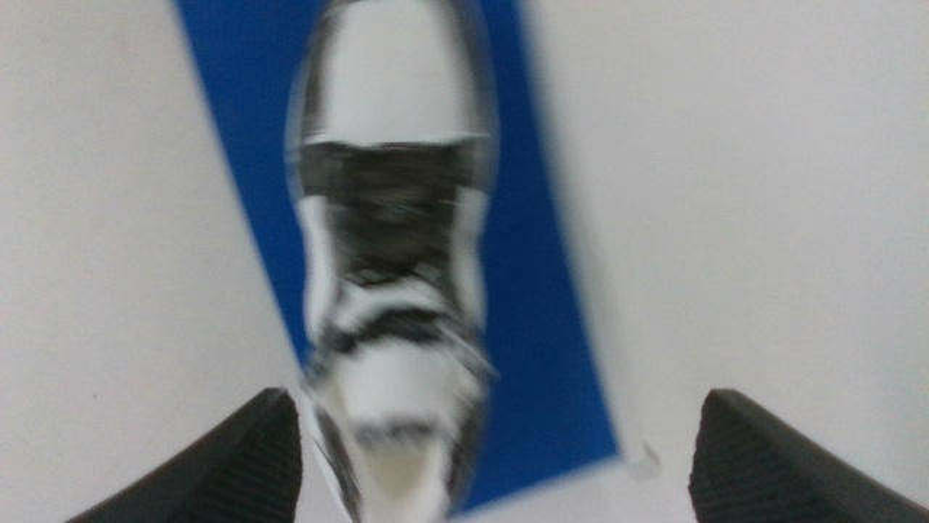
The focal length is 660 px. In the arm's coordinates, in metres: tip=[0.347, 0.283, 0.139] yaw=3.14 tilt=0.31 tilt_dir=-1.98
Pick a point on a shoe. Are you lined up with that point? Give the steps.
Shoe: pixel (392, 108)
Spot straight below the gripper: (465, 368)
Gap right in the picture ≈ -0.018 m
Gap up in the picture ≈ 0.068 m
Picture right, in the arm's axes = (cos(yaw), sin(yaw)) = (cos(3.14), sin(3.14)) = (-1.000, 0.002)
Picture up, in the arm's axes = (-sin(yaw), cos(yaw)) = (-0.002, -1.000)
Move = gap right × picture right + gap up × picture up = -0.018 × (-1.000, 0.002) + 0.068 × (-0.002, -1.000) = (0.018, -0.068) m
Target = tip + move = (0.347, 0.283) + (0.018, -0.068) = (0.365, 0.215) m
Length of the move = √(0.018² + (-0.068)²) = 0.070 m
Lined up (within 0.02 m)? 0.070 ≥ 0.02, so no
